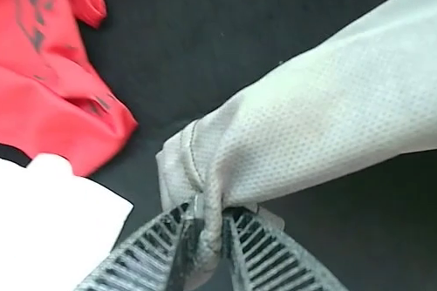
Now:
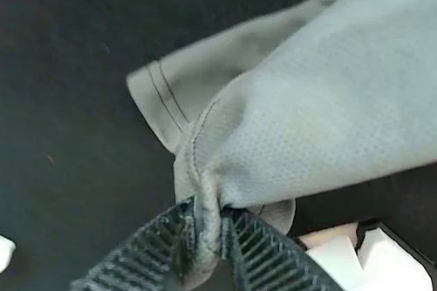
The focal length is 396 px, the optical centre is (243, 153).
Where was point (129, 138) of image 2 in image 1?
hidden
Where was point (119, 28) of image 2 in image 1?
hidden
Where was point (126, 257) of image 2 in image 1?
on the gripper
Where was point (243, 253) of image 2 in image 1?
on the gripper
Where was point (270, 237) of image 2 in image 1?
on the gripper
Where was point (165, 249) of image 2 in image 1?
on the gripper
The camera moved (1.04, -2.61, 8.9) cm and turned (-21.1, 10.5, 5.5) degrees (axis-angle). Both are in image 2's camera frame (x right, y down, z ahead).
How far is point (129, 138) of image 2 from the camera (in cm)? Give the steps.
In image 1: hidden, so can't triangulate
Estimated depth ≈ 24.3 cm
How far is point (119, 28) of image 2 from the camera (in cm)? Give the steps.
In image 1: hidden, so can't triangulate
Estimated depth ≈ 22.4 cm
